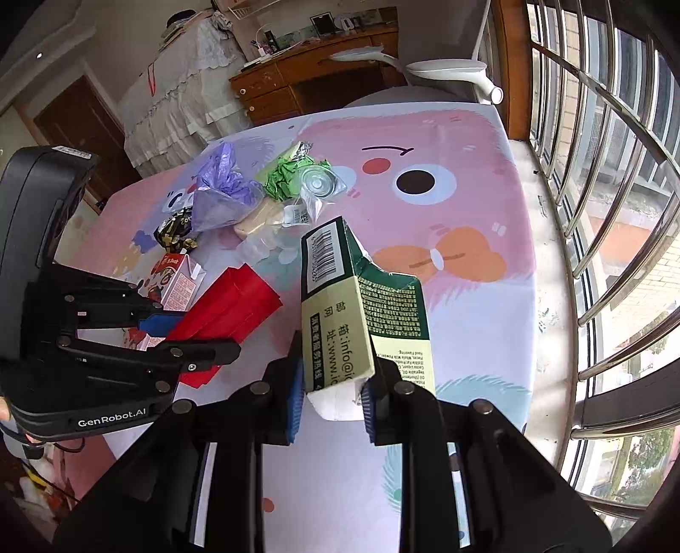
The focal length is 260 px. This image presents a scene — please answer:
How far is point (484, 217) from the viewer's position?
0.20 metres

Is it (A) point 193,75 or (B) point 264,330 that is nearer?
(B) point 264,330

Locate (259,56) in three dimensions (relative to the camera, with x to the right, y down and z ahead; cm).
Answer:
(-45.7, -130.4, 117.2)

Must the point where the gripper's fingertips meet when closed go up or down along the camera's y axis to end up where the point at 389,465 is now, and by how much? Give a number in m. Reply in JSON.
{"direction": "down", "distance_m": 0.083}

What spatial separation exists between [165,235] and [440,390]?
32.4 centimetres

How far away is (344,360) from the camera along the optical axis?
0.09 m

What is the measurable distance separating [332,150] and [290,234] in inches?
6.06

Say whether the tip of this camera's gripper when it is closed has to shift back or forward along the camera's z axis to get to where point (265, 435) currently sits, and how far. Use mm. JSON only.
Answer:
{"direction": "back", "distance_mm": 62}

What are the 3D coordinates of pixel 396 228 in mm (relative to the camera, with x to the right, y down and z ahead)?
(55, -35, 222)

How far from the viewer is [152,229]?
16.24 inches

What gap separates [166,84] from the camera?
47.62 inches

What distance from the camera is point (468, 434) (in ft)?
0.20

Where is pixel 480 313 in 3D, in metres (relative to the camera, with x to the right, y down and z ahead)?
(0.101, 0.031, 0.157)

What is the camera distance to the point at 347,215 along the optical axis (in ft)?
0.83

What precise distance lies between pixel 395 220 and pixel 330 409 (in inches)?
6.86

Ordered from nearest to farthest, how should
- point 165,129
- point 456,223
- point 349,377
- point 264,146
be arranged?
1. point 349,377
2. point 456,223
3. point 264,146
4. point 165,129

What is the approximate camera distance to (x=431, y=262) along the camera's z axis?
0.632 ft

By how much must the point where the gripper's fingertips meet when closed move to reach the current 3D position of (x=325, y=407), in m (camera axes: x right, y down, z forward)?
(-0.004, 0.022, -0.030)

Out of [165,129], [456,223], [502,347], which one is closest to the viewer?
[502,347]

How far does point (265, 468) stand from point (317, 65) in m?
1.39

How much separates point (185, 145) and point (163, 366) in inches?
77.11

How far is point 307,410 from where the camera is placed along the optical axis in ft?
0.52

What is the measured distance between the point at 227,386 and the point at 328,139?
0.35 meters

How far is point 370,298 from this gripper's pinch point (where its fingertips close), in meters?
0.03

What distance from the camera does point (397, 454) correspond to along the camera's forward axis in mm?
125

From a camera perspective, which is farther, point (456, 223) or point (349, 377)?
point (456, 223)

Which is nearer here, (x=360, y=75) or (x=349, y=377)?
(x=349, y=377)
